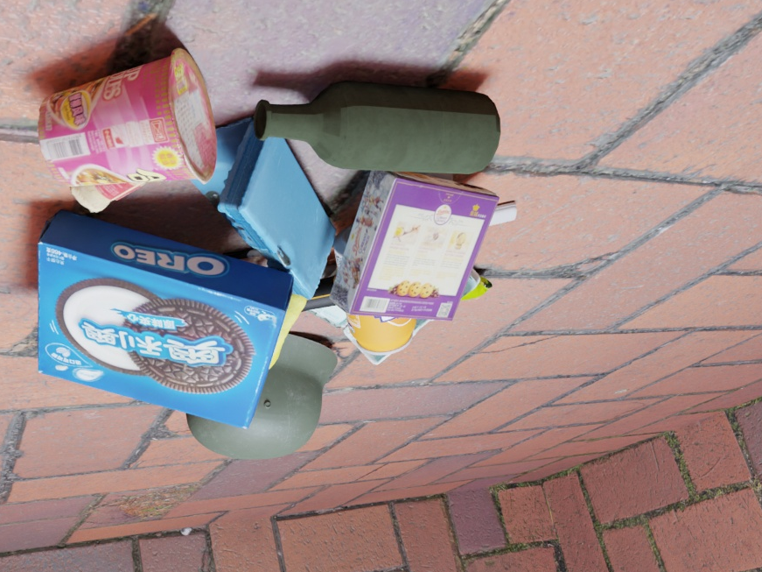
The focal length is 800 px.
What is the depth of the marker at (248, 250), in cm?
91.5
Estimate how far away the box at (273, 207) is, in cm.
77.5
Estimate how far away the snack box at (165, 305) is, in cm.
80.9
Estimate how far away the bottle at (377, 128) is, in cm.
66.8
